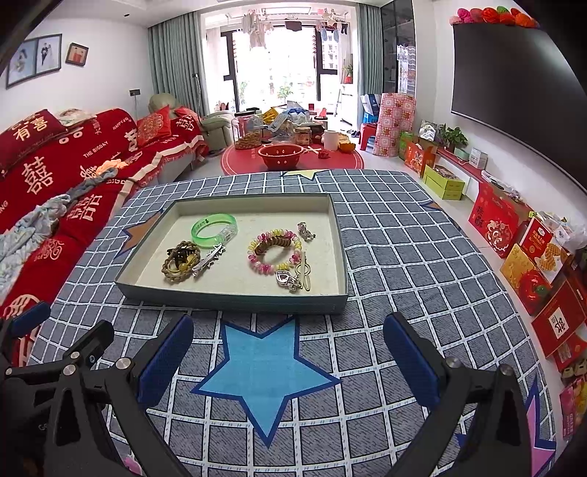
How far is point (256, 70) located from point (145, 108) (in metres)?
2.43

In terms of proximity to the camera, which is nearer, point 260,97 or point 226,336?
point 226,336

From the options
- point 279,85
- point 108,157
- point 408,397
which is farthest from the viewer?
point 279,85

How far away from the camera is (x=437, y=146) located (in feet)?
5.65

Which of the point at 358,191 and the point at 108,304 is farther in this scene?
the point at 358,191

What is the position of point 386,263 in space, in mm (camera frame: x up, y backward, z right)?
(-17, -282, 132)

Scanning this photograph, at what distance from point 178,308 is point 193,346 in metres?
0.06

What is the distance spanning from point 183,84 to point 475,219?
148.12 inches

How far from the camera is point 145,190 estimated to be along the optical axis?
52.5 cm

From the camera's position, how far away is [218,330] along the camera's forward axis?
0.22 meters

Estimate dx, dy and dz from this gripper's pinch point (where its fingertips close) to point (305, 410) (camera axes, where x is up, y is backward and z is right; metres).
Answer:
(-0.100, -0.028, 0.014)

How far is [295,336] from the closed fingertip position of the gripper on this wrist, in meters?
0.10

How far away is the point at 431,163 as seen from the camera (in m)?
1.77

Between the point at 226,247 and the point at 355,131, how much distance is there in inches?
139.57

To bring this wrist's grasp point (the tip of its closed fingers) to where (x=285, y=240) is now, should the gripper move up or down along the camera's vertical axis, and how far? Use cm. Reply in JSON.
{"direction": "up", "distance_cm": 5.0}

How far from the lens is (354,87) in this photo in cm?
266.2

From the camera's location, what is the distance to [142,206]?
1.522 feet

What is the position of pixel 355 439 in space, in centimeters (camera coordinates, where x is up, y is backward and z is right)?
(-15.5, -13.1, 5.6)

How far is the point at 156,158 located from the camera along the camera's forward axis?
130.4 centimetres

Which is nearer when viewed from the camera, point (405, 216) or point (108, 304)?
point (108, 304)

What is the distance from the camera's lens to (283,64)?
3.31 metres

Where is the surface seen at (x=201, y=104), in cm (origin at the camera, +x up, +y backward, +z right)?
(212.7, -260.9, -124.6)

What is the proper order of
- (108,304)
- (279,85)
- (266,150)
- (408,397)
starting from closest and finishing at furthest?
(408,397) → (108,304) → (266,150) → (279,85)

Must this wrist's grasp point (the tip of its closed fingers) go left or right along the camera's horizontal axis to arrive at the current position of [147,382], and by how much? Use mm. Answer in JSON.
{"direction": "left", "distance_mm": 49}

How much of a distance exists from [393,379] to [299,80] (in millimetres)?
4885

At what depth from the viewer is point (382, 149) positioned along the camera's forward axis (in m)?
2.21

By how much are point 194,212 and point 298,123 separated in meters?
1.08
